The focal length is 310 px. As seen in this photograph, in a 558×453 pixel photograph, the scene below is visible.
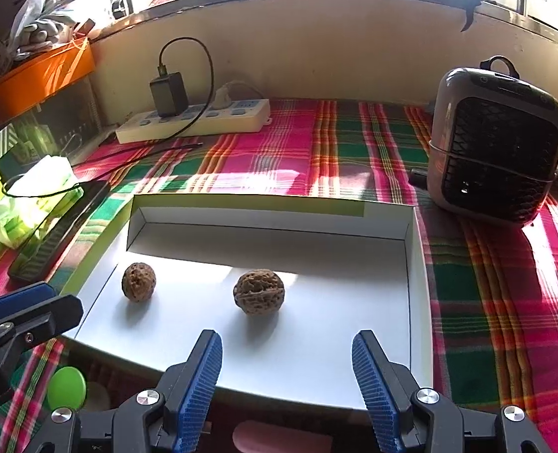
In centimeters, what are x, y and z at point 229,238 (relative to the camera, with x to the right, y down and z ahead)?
(-4.1, 0.9, 25.0)

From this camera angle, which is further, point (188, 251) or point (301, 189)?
point (301, 189)

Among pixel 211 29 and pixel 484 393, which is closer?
pixel 484 393

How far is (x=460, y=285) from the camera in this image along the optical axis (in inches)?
7.68

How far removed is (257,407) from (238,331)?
0.057 metres

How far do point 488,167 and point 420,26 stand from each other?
12.87 inches

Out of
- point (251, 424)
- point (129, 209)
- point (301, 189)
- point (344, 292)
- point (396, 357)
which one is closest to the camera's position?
point (251, 424)

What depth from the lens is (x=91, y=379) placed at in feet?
0.539

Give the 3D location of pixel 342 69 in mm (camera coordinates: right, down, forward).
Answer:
(102, -265, 457)

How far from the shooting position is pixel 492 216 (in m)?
0.223

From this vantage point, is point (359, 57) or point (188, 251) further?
point (359, 57)

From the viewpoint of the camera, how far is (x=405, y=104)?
1.539 feet

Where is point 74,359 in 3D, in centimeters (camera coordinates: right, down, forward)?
(-15.3, 9.4, 17.5)

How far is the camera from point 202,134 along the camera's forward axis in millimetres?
427

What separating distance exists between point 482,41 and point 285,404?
0.560 meters

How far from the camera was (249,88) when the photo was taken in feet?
1.622

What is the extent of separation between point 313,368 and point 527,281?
19.0 cm

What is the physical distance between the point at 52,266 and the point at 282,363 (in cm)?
25.8

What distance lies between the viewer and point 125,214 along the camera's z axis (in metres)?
0.250

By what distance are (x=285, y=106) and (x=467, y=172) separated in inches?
13.38

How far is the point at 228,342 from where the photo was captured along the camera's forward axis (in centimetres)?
18.0

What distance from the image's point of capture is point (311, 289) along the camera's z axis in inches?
8.07

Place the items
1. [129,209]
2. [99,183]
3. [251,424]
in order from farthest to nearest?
[99,183] → [129,209] → [251,424]
